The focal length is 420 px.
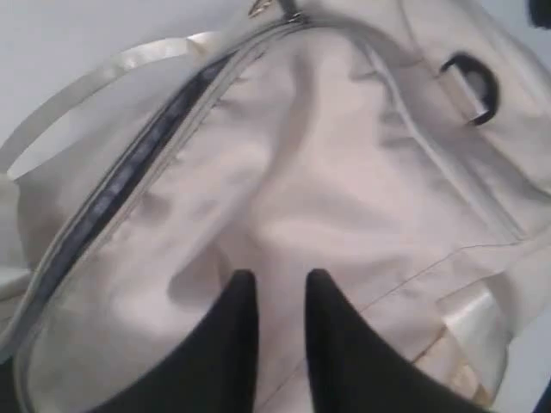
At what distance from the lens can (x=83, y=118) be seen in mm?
406

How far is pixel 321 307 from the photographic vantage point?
0.305ft

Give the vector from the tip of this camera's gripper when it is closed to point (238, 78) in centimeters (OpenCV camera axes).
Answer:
(-2.3, -9.6, 13.1)

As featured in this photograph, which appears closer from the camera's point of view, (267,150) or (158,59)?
(267,150)

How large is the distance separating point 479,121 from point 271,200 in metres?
0.146

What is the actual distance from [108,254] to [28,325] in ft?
0.216

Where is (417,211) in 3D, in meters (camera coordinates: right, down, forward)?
(0.094, 0.016, 0.280)

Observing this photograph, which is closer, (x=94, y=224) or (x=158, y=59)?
(x=94, y=224)

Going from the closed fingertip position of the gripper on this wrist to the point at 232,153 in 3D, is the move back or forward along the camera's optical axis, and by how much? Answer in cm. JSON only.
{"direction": "forward", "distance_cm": 13.9}

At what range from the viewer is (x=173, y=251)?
269 mm

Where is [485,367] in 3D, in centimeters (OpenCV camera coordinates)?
(15.9, 13.6, 32.2)

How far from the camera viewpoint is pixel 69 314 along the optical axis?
29.1cm

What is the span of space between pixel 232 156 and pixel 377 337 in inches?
7.50

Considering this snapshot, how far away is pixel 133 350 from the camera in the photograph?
0.294m

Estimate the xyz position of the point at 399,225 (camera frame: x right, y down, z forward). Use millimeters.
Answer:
(85, 26, 289)

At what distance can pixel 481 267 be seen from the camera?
29.4 centimetres

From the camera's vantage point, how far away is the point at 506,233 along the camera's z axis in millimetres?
267

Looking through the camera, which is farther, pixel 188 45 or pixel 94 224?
pixel 188 45

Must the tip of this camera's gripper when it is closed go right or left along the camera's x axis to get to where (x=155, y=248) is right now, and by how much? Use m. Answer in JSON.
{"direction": "left", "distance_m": 0.076}

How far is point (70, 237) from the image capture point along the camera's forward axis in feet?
0.844

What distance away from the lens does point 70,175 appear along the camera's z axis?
1.103ft

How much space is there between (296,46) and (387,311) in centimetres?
19.7

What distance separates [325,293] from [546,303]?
334 millimetres

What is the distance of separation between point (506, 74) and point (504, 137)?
0.135 ft

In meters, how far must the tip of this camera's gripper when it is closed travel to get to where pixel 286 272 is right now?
0.199
